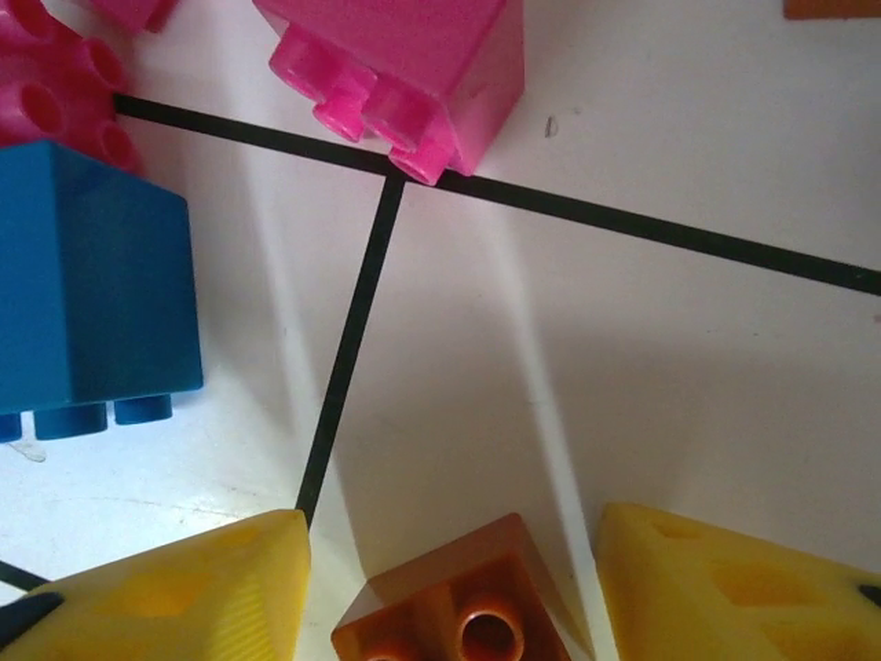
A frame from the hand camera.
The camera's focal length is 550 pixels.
Question: Suppose the pink brick at [423, 75] stays put and the blue brick at [99, 327] is blown toward it. Would the blue brick at [99, 327] drift to the right in the photo?
(A) yes (B) no
Answer: A

Question: Would pushing the blue brick at [99, 327] away from the pink brick at [423, 75] send it rightward in this image?
(A) yes (B) no
Answer: B

